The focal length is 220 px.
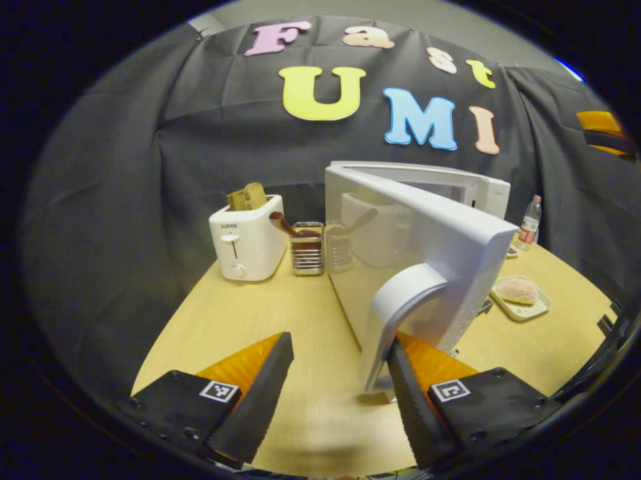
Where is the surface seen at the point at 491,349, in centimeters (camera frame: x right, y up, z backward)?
(27.4, -20.7, -21.9)

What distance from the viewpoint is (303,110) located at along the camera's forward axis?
669mm

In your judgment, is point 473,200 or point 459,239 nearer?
point 459,239

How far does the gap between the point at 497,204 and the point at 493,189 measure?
49 mm

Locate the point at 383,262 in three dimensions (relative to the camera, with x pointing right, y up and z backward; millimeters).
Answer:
(53, -21, -172)

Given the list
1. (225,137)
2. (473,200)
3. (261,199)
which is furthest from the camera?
(225,137)

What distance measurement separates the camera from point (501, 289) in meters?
0.355

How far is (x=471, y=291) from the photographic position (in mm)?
80

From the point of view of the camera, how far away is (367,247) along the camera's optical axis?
0.679 ft

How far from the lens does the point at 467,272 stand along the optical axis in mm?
80

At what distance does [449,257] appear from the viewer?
0.303ft

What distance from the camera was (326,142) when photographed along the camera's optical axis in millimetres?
725

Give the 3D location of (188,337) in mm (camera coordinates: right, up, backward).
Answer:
(-241, -193, -291)

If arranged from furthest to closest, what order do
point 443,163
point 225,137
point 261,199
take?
point 443,163 > point 225,137 > point 261,199

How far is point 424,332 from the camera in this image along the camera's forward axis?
4.43 inches

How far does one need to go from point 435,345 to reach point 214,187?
84.6cm

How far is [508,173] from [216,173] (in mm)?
1430

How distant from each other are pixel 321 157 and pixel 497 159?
0.941 metres

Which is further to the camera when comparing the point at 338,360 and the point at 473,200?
the point at 473,200

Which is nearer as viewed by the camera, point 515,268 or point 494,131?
point 515,268

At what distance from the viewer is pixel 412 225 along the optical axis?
12.2 cm

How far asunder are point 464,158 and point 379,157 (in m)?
0.457

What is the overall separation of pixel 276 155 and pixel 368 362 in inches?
30.46
